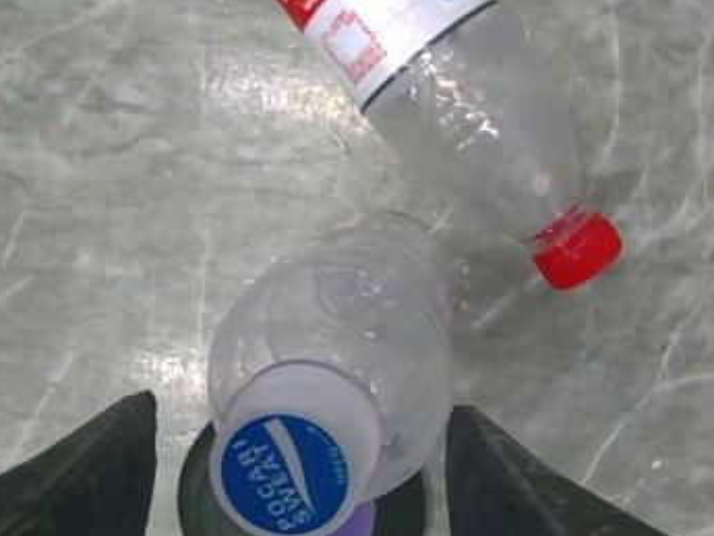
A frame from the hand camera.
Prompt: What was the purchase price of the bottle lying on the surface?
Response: The photo does not show what the bottle cost, so its price cannot be determined.

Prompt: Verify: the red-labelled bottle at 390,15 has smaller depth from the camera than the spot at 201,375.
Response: yes

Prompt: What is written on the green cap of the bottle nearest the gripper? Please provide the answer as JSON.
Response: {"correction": "The cap nearest the gripper is white and blue, not green.", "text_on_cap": "POCARI SWEAT, OPEN"}

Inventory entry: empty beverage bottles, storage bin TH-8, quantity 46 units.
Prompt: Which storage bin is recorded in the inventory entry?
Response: The recorded storage bin is TH-8.

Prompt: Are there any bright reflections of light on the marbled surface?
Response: Yes, bright patches of reflected light are visible on the surface.

